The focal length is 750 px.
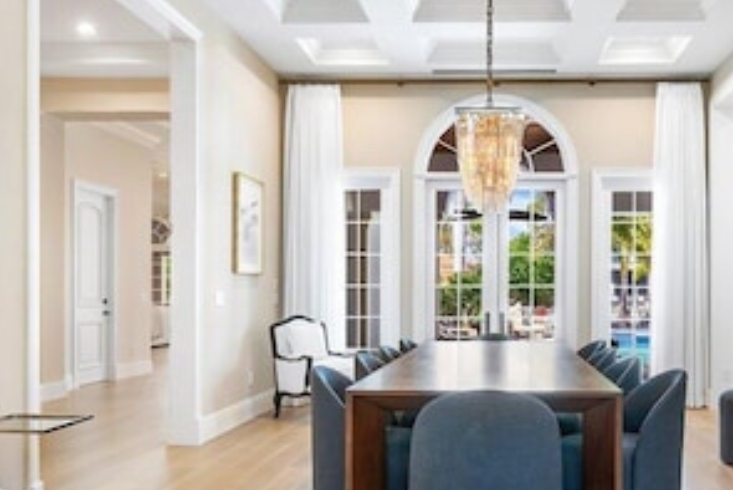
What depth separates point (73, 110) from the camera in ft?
26.5

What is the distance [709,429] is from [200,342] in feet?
13.1

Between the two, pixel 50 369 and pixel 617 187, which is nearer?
pixel 617 187

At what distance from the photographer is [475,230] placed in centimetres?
745

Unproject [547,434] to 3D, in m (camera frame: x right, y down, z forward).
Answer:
(0.60, 0.62, 2.38)

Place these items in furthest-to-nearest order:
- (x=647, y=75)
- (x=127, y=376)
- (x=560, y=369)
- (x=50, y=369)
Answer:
(x=127, y=376), (x=50, y=369), (x=647, y=75), (x=560, y=369)

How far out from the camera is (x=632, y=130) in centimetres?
708

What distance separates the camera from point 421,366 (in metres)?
3.52

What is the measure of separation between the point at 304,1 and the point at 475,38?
1419 mm

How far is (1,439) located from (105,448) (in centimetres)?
213

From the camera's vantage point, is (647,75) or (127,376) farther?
(127,376)

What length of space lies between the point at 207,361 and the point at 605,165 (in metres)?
4.04

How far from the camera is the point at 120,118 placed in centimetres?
839

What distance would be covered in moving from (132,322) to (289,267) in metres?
3.87

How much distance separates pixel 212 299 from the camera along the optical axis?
5.97m

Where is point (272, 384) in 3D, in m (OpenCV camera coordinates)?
(-0.84, 1.31, 7.18)

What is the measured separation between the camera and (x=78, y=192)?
9.31 m

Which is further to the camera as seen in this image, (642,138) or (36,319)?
(642,138)

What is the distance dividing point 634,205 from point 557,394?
5.05 m

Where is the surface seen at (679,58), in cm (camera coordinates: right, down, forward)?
(275, -163, 641)

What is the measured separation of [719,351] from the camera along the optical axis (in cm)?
650

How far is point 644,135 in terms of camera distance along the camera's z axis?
7053 mm

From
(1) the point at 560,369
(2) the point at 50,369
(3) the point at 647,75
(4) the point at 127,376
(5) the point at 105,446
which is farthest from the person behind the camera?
(4) the point at 127,376
